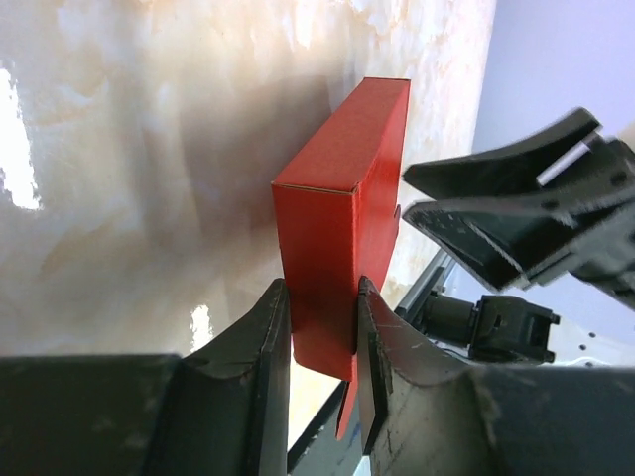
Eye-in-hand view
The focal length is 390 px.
1. Which is farther away in this picture, the surface at (399,122) or the surface at (369,390)? Return JSON.
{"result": "surface at (399,122)"}
2. What's the camera's distance to the surface at (348,293)? (in cm) Return JSON.
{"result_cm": 12.6}
3. I want to know how far the surface at (507,91) is from the surface at (348,293). (in cm) Return JSON.
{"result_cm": 67.5}
4. Check which of the surface at (501,219) and the surface at (507,91) is farther from the camera. Return JSON.
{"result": "surface at (507,91)"}
5. If you measured from the camera, would the surface at (320,418) or the surface at (145,231) be closer? Return JSON.
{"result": "surface at (145,231)"}
